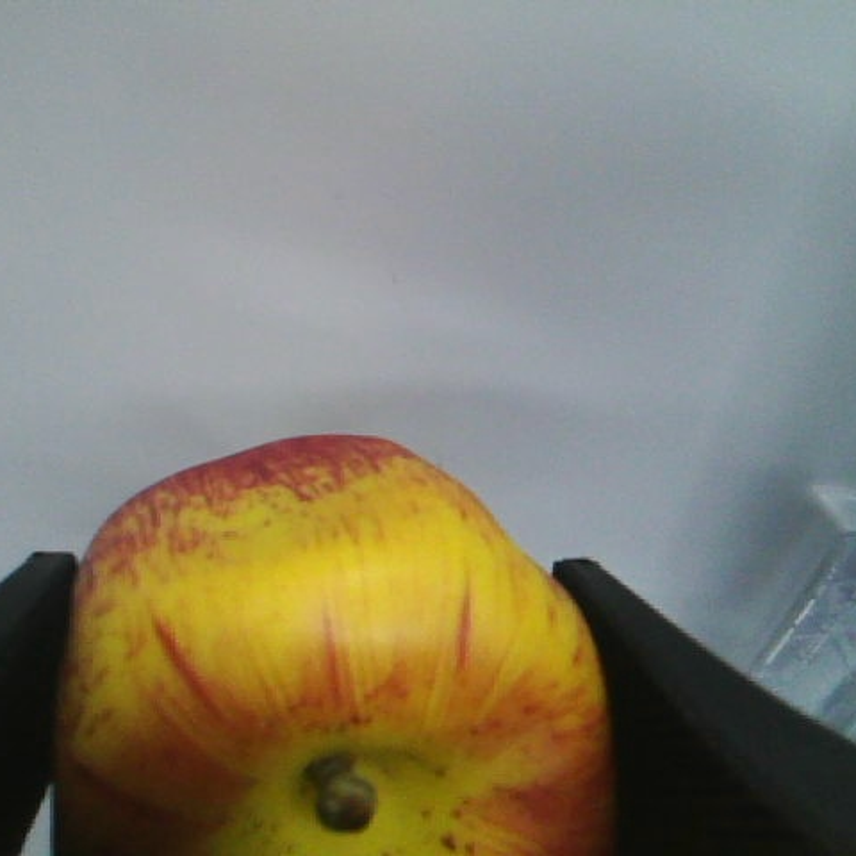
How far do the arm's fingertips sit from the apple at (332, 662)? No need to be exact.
Looks like 4 cm.
